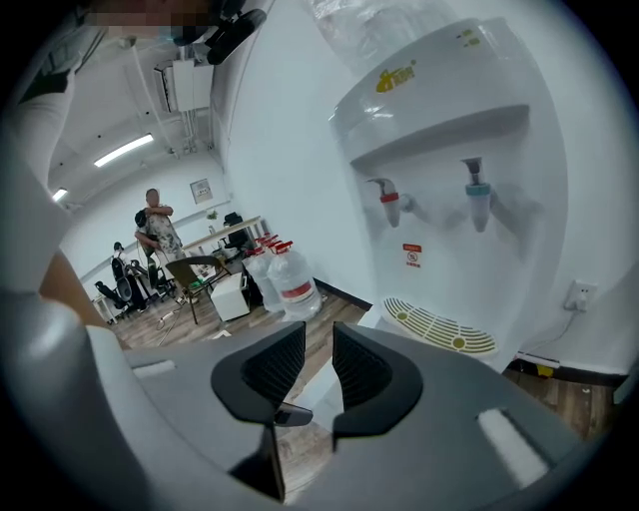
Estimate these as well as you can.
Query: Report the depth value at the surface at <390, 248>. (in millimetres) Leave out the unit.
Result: 260
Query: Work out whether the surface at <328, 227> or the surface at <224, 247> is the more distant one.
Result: surface at <224, 247>
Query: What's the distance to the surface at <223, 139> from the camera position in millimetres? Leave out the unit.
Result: 2088
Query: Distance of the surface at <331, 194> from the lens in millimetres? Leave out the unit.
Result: 698
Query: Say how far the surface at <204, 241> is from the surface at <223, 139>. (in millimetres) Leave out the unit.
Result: 2093
